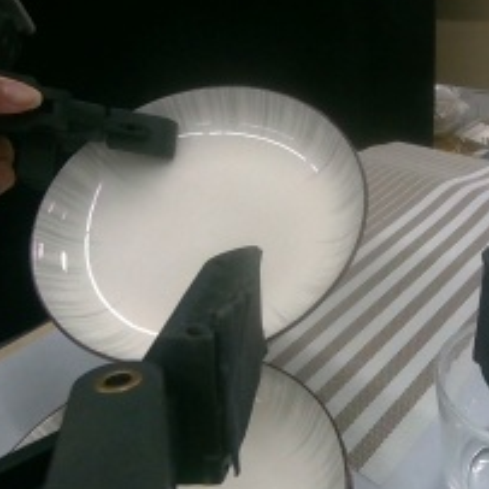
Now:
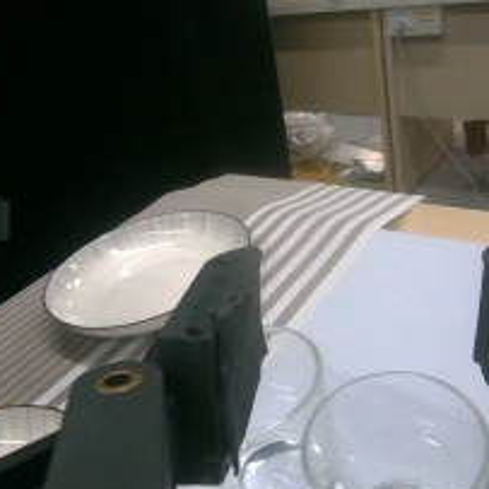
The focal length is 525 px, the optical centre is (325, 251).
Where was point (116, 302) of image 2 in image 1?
[303, 259]
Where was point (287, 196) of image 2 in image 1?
[470, 172]
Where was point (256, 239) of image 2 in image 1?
[444, 215]
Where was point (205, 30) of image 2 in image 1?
out of view
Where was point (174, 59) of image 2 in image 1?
[331, 17]
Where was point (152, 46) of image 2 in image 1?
[313, 3]
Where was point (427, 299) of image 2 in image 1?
out of view
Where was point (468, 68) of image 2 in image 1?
out of view
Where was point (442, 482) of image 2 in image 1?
out of view
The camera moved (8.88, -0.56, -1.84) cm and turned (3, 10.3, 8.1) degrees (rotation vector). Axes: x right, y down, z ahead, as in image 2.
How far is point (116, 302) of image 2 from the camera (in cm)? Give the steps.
Same point in image 1: (303, 259)
Lens distortion: small
With the camera's turn undone = (303, 259) rotated by (-3, -10.3, -8.1) degrees = (210, 297)
Parallax in x = 210 − 116 = 94 px
Pixels from centre = 210 − 325 = -115 px
Depth = (focal length × move right − pixels from centre × move ahead) / parallax = (525 × 8.88 − (-115) × (-1.84)) / 94 = (4662 − 211.6) / 94 = 4450.4 / 94 = 47.3 cm
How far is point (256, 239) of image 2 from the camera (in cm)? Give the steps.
Same point in image 1: (444, 215)
Lens distortion: small
With the camera's turn undone = (444, 215) rotated by (-3, -10.3, -8.1) degrees = (344, 234)
Parallax in x = 344 − 256 = 88 px
Pixels from centre = 344 − 325 = 19 px
Depth = (focal length × move right − pixels from centre × move ahead) / parallax = (525 × 8.88 − 19 × (-1.84)) / 88 = (4662 − (-34.96)) / 88 = 4696.96 / 88 = 53.4 cm
